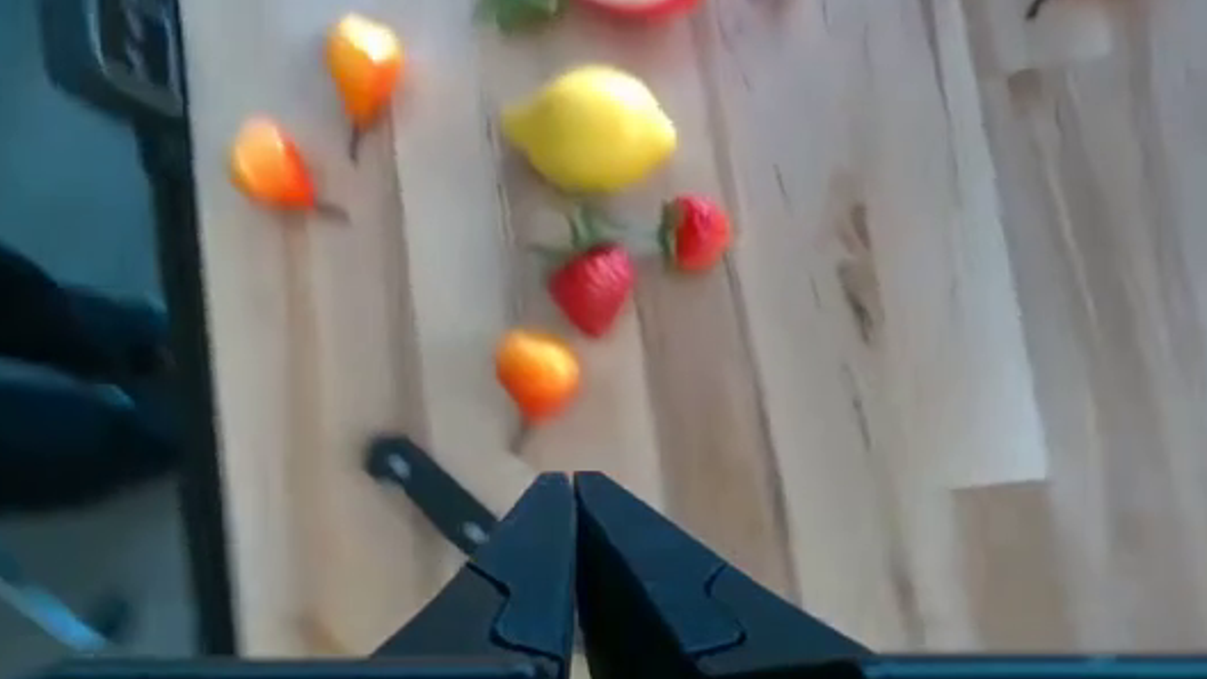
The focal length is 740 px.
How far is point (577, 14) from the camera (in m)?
0.295
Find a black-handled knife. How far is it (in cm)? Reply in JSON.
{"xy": [401, 465], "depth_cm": 28.8}
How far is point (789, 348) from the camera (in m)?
0.272
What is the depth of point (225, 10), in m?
0.329
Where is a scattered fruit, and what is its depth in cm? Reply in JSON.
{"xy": [595, 133], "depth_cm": 25.3}
